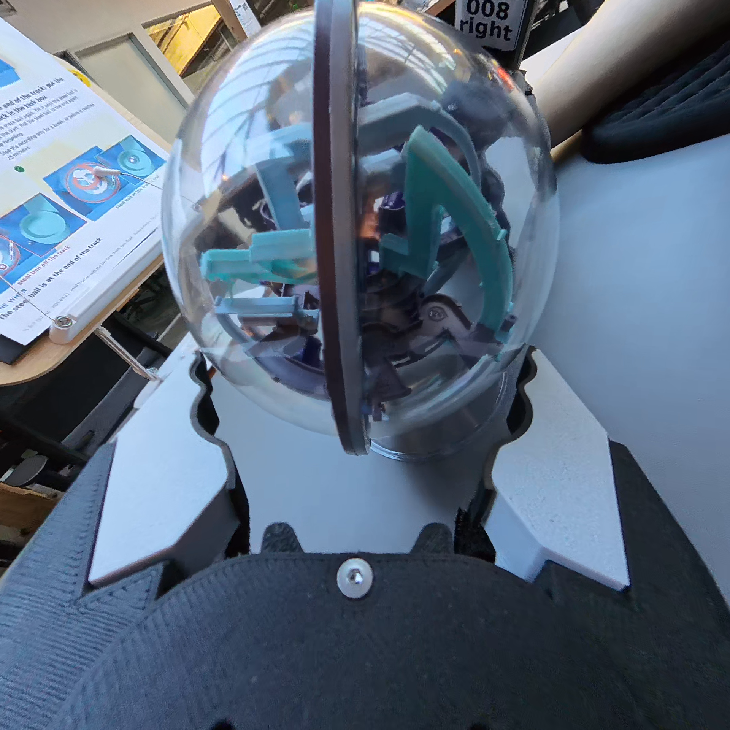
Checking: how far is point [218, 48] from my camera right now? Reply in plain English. Point [218, 48] lies at roughly 185.8 inches from the camera.
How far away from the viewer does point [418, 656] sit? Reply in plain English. The range from the camera to point [418, 656] is 1.7 inches.
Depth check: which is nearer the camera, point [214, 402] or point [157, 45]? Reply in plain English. Of point [214, 402] and point [157, 45], the shallower in depth is point [214, 402].
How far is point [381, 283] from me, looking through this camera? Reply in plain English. The distance from the camera to point [381, 283] is 3.1 inches.
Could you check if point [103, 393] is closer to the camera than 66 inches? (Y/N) Y
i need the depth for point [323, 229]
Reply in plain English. Point [323, 229] sits 2.5 inches from the camera.
